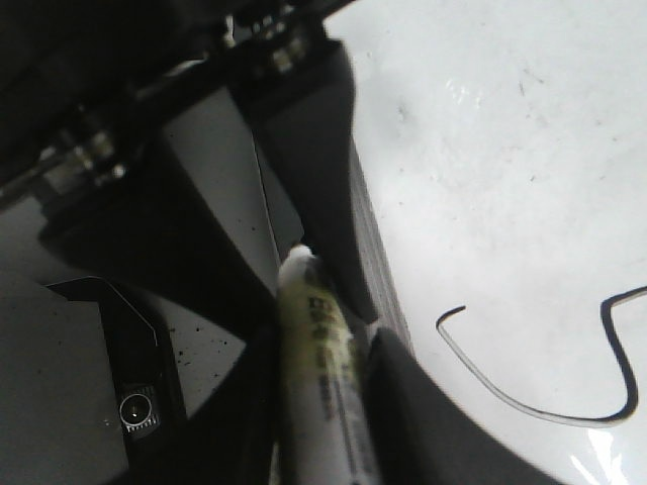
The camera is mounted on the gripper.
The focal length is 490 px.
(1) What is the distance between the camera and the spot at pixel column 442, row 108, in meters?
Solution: 0.241 m.
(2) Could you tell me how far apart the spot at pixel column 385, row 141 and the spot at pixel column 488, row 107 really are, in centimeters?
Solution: 5.2 cm.
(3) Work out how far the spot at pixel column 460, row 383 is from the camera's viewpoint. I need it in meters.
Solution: 0.221 m.
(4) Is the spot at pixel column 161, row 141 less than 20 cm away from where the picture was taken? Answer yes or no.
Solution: Yes.
